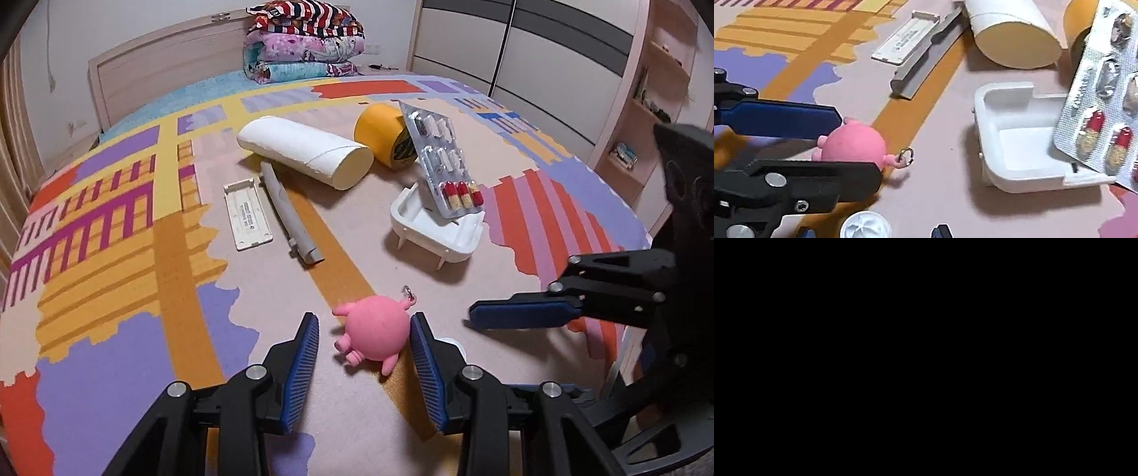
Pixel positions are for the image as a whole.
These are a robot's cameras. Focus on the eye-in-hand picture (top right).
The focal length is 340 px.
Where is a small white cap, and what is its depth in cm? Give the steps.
Position in the image: (866, 237)
Endpoints: (839, 236), (892, 236)
Apparent span = 892 - 839 = 53 px
True span ~ 2.1 cm
Depth = focal length * true span / apparent span = 340 * 2.1 / 53 = 13.5 cm
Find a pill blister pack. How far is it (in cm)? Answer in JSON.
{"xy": [1120, 91], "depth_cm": 13.0}
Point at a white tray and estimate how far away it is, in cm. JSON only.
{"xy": [1018, 143], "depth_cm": 15.2}
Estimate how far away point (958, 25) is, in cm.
22.4
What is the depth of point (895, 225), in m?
0.139
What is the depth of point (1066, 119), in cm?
13.7
